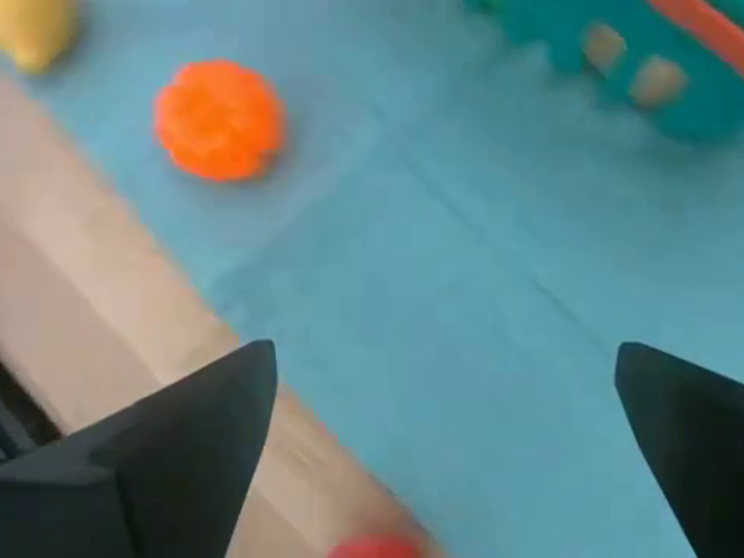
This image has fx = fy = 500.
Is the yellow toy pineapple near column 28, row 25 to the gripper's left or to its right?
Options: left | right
left
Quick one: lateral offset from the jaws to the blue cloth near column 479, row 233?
Right by 0.8 inches
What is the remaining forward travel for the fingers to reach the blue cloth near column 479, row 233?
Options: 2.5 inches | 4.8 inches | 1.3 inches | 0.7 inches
4.8 inches
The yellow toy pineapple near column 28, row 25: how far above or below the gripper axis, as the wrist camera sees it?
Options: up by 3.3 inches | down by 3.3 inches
up by 3.3 inches
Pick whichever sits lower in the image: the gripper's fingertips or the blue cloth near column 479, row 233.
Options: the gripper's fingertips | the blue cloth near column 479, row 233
the gripper's fingertips
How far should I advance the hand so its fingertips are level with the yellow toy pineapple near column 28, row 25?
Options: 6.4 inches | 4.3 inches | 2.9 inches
6.4 inches
